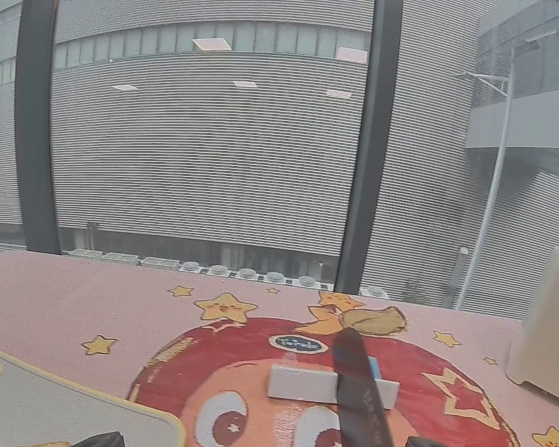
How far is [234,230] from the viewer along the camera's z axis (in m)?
1.251

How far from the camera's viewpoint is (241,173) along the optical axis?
3.964ft

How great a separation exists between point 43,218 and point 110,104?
624 mm

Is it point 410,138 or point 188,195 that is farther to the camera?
point 188,195

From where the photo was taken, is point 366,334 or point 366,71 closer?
point 366,334

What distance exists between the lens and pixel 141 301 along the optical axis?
0.373 metres

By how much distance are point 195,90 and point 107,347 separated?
1.116 m

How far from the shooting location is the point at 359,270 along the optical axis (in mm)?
1074

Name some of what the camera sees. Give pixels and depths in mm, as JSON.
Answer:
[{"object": "knife", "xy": [371, 428], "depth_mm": 153}]

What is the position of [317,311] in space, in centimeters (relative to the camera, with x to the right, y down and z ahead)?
(5.4, 11.9, 40.3)

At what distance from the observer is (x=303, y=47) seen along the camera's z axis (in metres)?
1.099

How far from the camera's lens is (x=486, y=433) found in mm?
198

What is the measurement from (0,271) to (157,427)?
0.475 m

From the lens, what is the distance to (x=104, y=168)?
124.0 cm

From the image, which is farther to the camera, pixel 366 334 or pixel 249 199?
pixel 249 199

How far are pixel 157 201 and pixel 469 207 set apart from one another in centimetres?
128.2

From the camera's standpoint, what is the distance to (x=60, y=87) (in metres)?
1.173

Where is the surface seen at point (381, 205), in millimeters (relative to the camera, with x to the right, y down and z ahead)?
(379, -77, 1124)
